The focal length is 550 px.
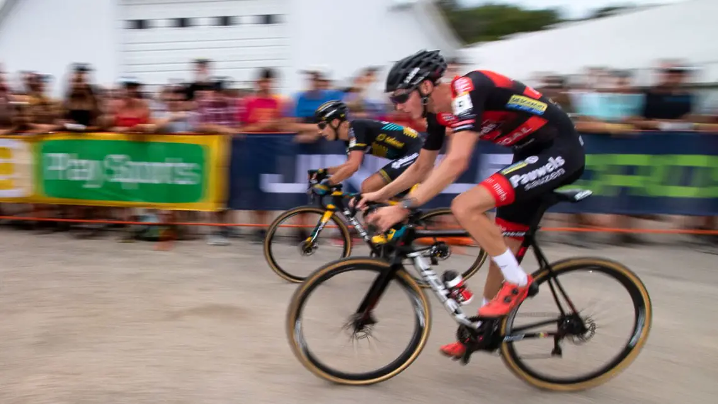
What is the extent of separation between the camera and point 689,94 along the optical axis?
6.52 metres

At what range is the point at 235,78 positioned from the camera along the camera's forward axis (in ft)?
42.0

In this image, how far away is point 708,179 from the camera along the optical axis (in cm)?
609

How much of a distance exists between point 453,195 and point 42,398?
444 centimetres

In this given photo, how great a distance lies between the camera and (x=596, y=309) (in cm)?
304

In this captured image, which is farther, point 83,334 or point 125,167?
point 125,167

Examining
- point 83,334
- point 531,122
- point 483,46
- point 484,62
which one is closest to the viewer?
point 531,122

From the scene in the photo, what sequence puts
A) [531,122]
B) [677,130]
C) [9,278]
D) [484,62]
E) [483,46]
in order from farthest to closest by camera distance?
[483,46], [484,62], [677,130], [9,278], [531,122]

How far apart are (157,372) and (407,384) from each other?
147 centimetres

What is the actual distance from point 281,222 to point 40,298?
207 cm

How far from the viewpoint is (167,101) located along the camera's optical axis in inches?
263

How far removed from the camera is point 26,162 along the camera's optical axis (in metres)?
6.64

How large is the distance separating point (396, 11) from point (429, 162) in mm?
10084

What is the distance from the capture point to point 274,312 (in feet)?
14.0

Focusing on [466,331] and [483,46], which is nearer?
[466,331]

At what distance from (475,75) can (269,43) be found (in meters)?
10.4

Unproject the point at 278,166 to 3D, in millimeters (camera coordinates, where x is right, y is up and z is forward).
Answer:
(-926, 414, 6297)

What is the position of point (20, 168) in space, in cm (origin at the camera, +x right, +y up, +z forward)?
(-412, 41, 664)

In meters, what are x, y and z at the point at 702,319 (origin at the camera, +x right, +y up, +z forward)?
(2.63, -0.90, 4.18)

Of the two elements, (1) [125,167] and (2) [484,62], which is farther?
(2) [484,62]

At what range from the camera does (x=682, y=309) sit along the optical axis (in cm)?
439

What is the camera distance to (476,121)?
2.70m

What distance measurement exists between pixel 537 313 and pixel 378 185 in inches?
84.2
